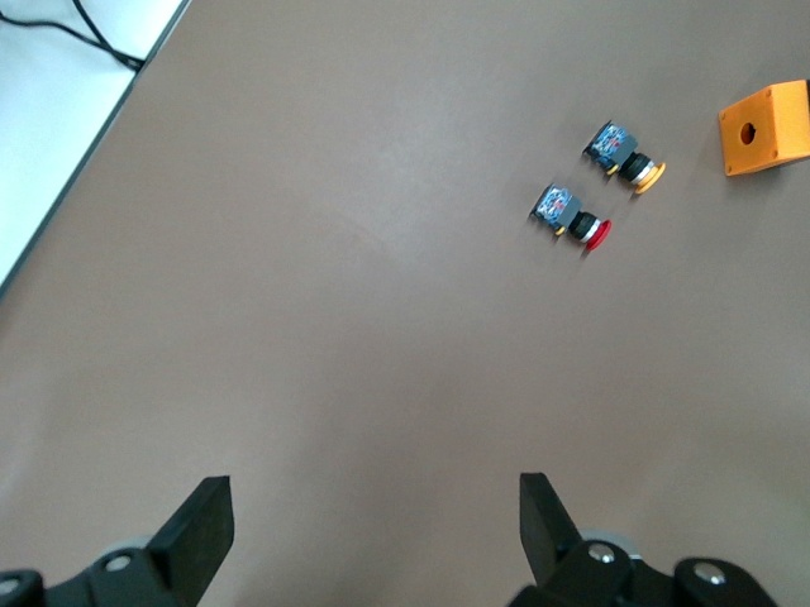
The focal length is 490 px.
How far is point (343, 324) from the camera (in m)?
0.527
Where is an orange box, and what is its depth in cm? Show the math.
Position in the image: (766, 127)
Edges: (762, 90), (773, 165)
Size in the image = √((773 - 762)² + (165 - 90)²) = 76 px
Physical size ≈ 7.3 cm
Distance = focal length · physical size / size in the image = 490 · 7.3 / 76 = 47.1 cm
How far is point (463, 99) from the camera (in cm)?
51.9
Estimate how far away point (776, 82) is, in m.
0.533
